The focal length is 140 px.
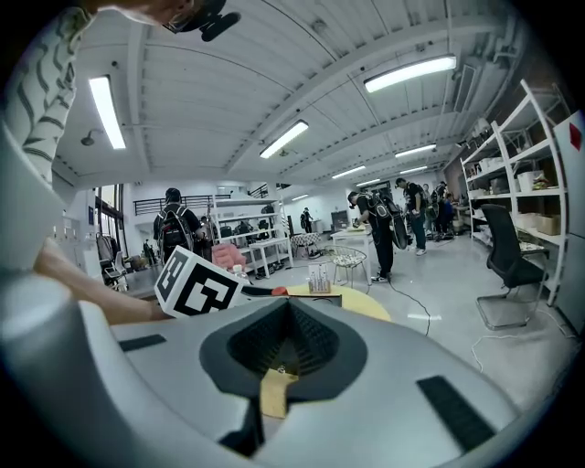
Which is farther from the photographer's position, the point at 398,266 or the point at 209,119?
the point at 398,266

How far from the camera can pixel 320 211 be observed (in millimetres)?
4851

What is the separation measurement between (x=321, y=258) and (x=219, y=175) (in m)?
3.514

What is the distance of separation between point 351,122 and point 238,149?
2464 millimetres

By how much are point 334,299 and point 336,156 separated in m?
4.395

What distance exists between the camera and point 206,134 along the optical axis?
1.948 metres

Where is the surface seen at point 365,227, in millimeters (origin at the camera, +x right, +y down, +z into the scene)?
(1174, -77, 2059)

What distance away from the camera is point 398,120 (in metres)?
1.979

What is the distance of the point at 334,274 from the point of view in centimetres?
245.8

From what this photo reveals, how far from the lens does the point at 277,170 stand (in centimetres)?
427.2

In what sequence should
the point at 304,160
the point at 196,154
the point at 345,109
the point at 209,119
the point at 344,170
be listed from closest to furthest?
the point at 209,119 < the point at 345,109 < the point at 196,154 < the point at 304,160 < the point at 344,170

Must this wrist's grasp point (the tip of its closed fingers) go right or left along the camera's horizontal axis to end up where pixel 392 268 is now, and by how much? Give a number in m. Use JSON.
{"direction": "right", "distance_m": 1.827}

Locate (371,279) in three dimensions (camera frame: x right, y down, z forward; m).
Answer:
(1.223, 0.723, 1.889)

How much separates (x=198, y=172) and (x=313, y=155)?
3101 mm

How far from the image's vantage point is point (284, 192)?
480.3 cm

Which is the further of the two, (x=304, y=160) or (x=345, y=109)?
(x=304, y=160)

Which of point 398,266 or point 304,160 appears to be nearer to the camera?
point 398,266

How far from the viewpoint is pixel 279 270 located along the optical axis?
3.189 m

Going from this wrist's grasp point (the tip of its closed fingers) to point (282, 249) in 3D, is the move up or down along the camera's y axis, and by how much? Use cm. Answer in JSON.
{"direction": "down", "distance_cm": 49.2}

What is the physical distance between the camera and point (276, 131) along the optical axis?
7.287 feet

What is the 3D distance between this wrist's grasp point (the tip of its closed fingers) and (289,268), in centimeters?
324.5

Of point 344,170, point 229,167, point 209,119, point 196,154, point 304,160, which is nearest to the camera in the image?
point 209,119

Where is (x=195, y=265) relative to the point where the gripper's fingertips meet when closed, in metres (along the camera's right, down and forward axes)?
(-0.086, -0.021, 0.010)

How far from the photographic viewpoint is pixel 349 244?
206.4 centimetres

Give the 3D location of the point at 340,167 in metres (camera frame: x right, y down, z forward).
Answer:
(1.748, -2.297, 4.544)

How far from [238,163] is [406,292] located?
12.836 ft

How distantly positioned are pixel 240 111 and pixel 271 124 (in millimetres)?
535
